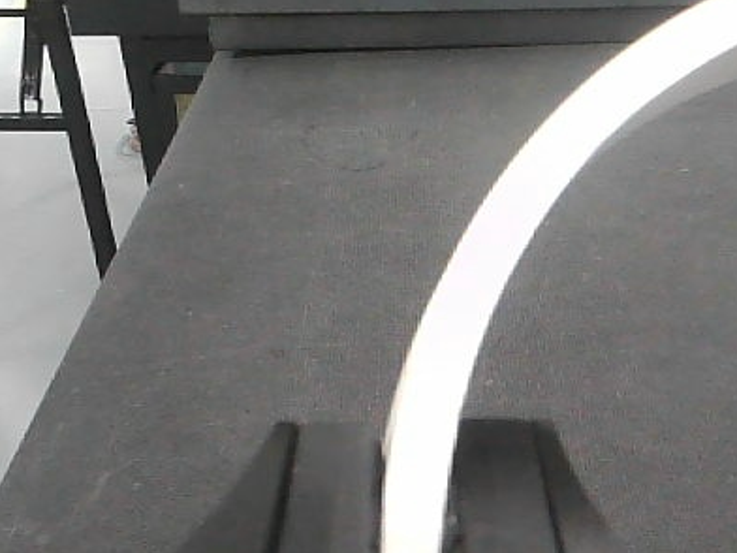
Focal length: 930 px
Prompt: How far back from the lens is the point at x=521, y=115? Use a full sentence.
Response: Looking through the camera, the point at x=521, y=115 is about 0.834 metres away.

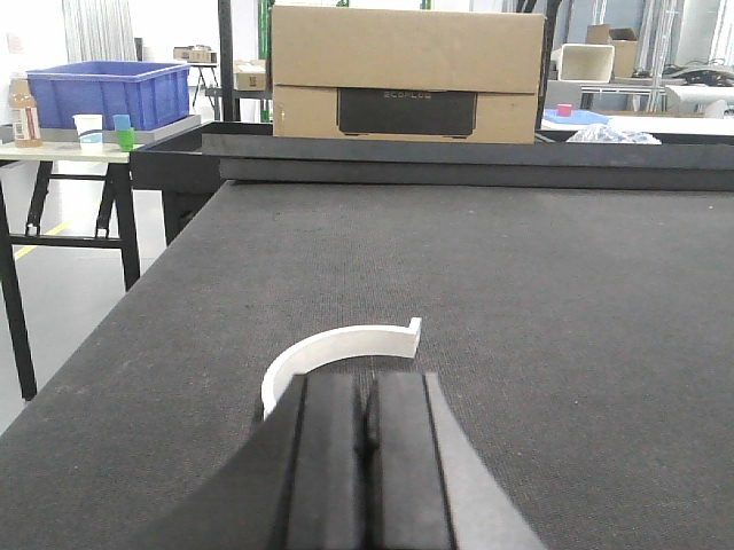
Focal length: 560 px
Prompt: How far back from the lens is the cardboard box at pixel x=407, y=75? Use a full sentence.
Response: Looking through the camera, the cardboard box at pixel x=407, y=75 is about 0.991 metres away.

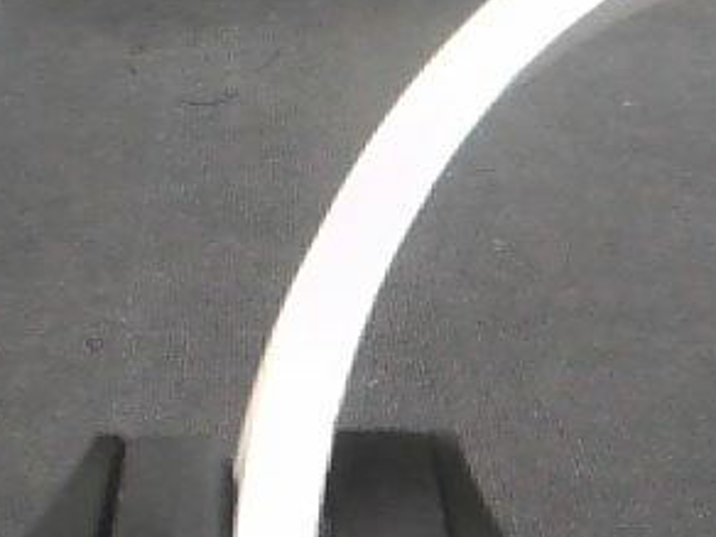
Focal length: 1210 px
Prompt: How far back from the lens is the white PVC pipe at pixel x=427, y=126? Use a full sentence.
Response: Looking through the camera, the white PVC pipe at pixel x=427, y=126 is about 0.107 metres away.

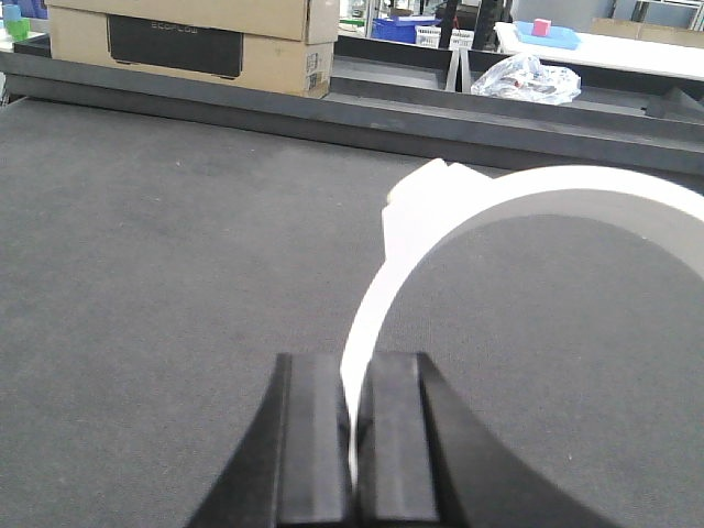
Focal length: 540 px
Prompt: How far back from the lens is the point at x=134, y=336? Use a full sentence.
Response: Looking through the camera, the point at x=134, y=336 is about 0.526 metres away.

